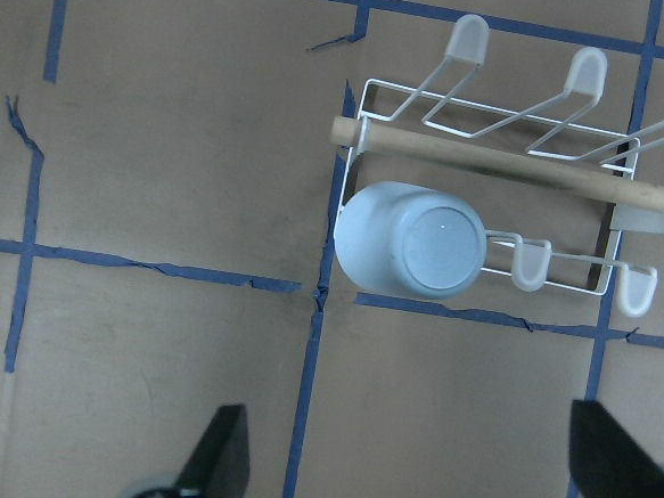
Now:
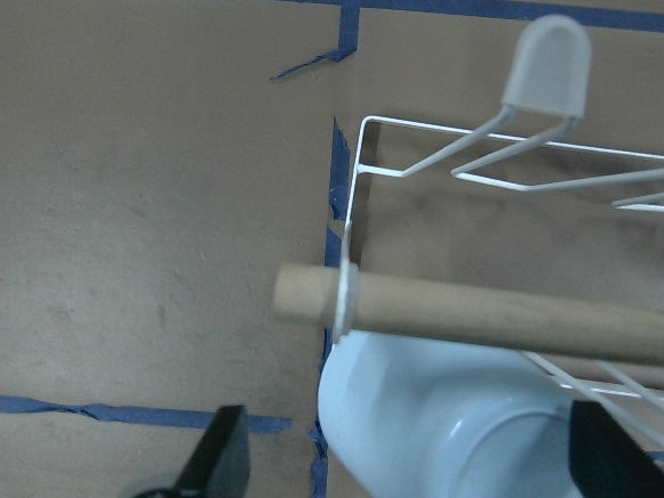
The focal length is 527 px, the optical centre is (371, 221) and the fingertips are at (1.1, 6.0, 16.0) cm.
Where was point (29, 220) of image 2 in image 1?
[131, 132]
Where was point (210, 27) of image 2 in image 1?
[268, 12]
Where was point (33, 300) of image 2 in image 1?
[128, 187]
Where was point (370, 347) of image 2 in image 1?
[366, 196]
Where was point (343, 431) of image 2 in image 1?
[349, 239]
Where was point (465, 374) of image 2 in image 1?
[416, 194]
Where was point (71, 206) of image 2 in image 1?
[162, 125]
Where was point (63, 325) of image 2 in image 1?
[147, 206]
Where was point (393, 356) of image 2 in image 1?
[379, 196]
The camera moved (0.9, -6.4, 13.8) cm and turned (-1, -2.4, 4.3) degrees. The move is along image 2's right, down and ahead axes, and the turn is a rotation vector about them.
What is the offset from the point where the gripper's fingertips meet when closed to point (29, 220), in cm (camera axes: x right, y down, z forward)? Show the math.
Same point in image 1: (131, 132)
Lens distortion: small
Corrected for the turn = (131, 132) rotated by (1, 2.4, -4.3) degrees = (150, 141)
Disparity in x = 150 − 29 = 121 px
Pixels from centre = 150 − 371 = -221 px
Depth = (focal length × move right − pixels from centre × move ahead) ÷ disparity = (527 × 0.9 − (-221) × 13.8) ÷ 121 = (474.3 − (-3049.8)) ÷ 121 = 3524.1 ÷ 121 = 29.1 cm
Right of the camera = (x − centre x) × depth ÷ focal length = (29 − 371) × 29.1 ÷ 527 = -18.9 cm
Down from the camera = (y − centre y) × depth ÷ focal length = (220 − 221) × 29.1 ÷ 527 = -0.1 cm
From the fingertips = (right, down, depth) − fingertips = (-18.9, -0.1, 29.1) − (1.1, 6.0, 16.0) = (-20.0, -6.1, 13.1) cm
Between the fingers? no
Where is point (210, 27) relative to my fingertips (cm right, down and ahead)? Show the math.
Same point in image 1: (268, 12)
Lens distortion: small
Corrected for the turn = (268, 12) rotated by (1, 2.4, -4.3) degrees = (274, 10)
Disparity in x = 274 − 210 = 64 px
Pixels from centre = 274 − 371 = -97 px
Depth = (focal length × move right − pixels from centre × move ahead) ÷ disparity = (527 × 0.9 − (-97) × 13.8) ÷ 64 = (474.3 − (-1338.6)) ÷ 64 = 1812.9 ÷ 64 = 28.3 cm
Right of the camera = (x − centre x) × depth ÷ focal length = (210 − 371) × 28.3 ÷ 527 = -8.6 cm
Down from the camera = (y − centre y) × depth ÷ focal length = (27 − 221) × 28.3 ÷ 527 = -10.4 cm
From the fingertips = (right, down, depth) − fingertips = (-8.6, -10.4, 28.3) − (1.1, 6.0, 16.0) = (-9.7, -16.4, 12.3) cm
Between the fingers? no
